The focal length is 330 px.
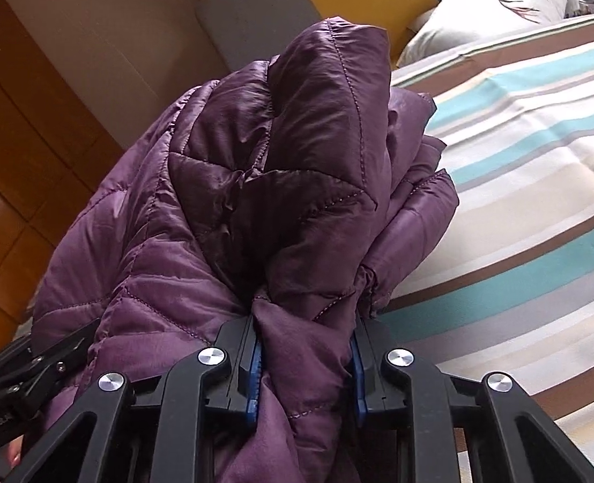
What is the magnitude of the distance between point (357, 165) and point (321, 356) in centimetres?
6.4

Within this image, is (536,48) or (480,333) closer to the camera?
(480,333)

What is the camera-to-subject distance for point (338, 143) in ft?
0.357

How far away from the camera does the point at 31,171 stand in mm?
1112

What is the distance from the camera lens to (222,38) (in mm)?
995

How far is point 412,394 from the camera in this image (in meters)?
0.068

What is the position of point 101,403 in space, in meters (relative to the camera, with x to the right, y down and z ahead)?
(-0.047, 0.040, 0.062)

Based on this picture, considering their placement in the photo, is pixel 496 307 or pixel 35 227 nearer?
pixel 496 307

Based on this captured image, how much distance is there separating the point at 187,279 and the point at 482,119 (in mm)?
286

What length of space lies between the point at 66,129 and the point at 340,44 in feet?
5.884

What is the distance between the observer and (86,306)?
0.538 feet

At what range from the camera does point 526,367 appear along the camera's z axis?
130mm

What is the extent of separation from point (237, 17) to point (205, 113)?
1.071 m

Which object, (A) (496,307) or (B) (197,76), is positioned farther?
(B) (197,76)

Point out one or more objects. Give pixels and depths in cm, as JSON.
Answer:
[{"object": "striped cover", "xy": [571, 204], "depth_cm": 16.2}, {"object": "white pillow", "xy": [491, 0], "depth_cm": 49.6}]

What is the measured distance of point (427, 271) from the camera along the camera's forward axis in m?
0.205

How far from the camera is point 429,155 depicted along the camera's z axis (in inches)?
5.70

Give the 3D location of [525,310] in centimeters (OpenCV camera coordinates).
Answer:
(12.7, 4.2, 14.9)
